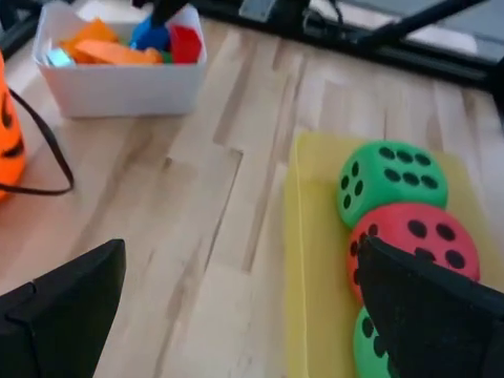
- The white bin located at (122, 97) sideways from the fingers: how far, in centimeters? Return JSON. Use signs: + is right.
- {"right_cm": -11.7}
